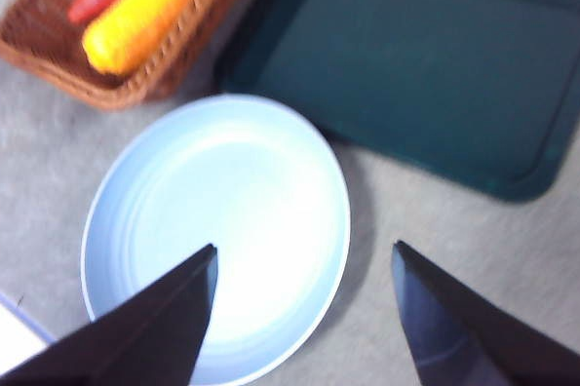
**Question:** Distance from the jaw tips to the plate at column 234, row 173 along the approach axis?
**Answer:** 21cm

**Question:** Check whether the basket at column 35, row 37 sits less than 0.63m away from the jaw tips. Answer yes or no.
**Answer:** yes

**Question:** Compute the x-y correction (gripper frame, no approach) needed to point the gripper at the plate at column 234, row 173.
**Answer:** left 5cm; down 7cm

